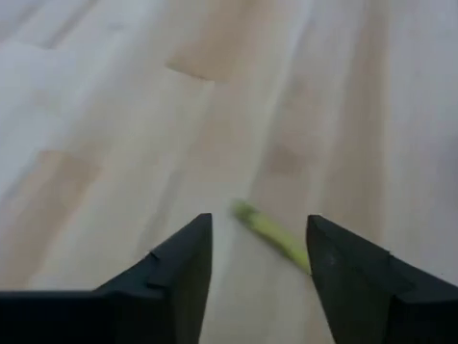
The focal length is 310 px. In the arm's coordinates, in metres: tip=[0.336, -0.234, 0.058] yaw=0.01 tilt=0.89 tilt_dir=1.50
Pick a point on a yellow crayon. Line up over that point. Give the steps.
Yellow crayon: at (270, 238)
Going straight down, the gripper lands at: (241, 270)
Gap right in the image ~ 0.017 m
Gap up in the image ~ 0.017 m
Image right, in the arm's axes = (cos(yaw), sin(yaw)) = (cos(0.01), sin(0.01)) = (1.000, 0.010)
Image up, in the arm's axes = (-sin(yaw), cos(yaw)) = (-0.010, 1.000)
Move = gap right * image right + gap up * image up = 0.017 * (1.000, 0.010) + 0.017 * (-0.010, 1.000) = (0.017, 0.017) m
New position = tip + move = (0.336, -0.234) + (0.017, 0.017) = (0.353, -0.217) m
Distance to move = sqrt(0.017**2 + 0.017**2) = 0.024 m
Lined up before moving (within 0.02 m)? 0.024 >= 0.02, so no
